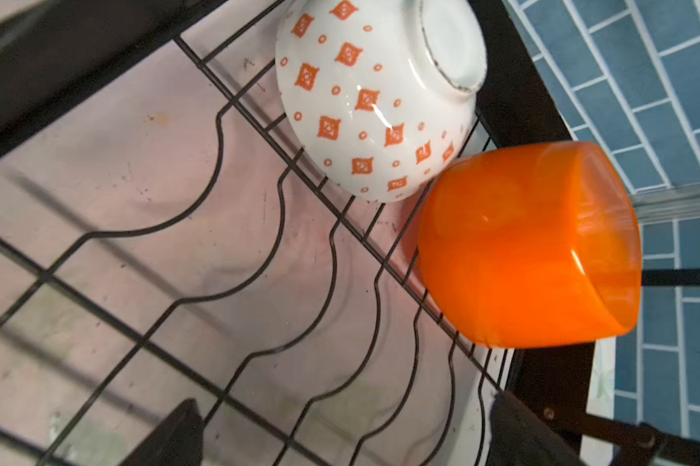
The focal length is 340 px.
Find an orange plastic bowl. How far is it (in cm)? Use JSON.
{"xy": [530, 246], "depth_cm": 16.2}
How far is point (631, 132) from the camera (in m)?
0.44
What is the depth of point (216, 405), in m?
0.14
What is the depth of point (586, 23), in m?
0.36
